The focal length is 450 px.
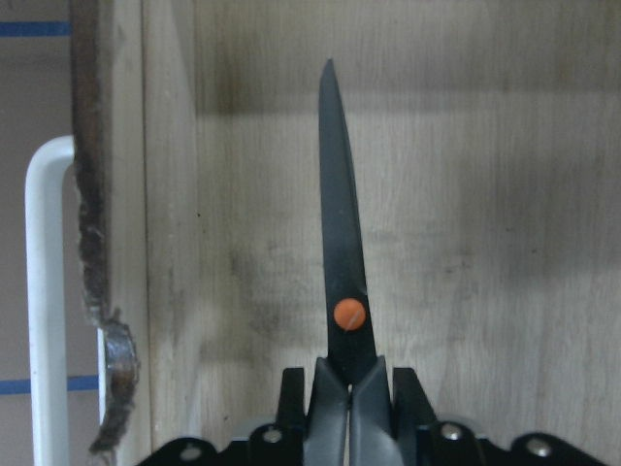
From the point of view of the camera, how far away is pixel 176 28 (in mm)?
172

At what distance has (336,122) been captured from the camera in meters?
0.157

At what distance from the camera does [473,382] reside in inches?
8.21

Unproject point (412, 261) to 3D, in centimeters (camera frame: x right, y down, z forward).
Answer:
(4.5, 1.4, 20.6)

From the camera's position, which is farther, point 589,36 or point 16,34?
point 16,34

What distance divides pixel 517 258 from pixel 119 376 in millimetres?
172

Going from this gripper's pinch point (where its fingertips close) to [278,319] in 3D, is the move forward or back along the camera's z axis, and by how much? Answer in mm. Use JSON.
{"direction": "forward", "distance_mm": 48}

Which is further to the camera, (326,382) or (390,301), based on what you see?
(390,301)

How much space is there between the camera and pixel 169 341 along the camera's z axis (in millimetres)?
172

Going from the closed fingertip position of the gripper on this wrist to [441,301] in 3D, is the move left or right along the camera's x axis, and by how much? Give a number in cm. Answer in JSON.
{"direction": "right", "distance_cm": 4.6}

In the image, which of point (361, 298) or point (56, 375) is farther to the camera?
point (56, 375)

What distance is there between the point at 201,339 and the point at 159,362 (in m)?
0.039

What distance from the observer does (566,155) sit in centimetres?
20.4

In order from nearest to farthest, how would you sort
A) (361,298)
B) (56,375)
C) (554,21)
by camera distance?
(361,298) → (56,375) → (554,21)

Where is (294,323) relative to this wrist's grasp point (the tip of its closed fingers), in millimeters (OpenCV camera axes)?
(-21, -16, 48)

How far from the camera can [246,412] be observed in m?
0.211

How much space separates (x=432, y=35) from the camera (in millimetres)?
202

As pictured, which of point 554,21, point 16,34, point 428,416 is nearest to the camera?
point 428,416

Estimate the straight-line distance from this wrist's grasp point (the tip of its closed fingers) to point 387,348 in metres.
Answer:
0.052

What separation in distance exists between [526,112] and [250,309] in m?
0.155

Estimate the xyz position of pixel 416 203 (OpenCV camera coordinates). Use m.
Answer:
(0.046, -0.013, 0.205)

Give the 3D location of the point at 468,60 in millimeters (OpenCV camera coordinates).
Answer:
(69, -77, 202)

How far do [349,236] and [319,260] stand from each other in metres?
0.062

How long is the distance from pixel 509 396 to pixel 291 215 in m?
0.133

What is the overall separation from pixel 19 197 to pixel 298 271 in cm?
22.3

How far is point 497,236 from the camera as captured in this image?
0.674 ft

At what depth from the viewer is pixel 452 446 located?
10.8 cm
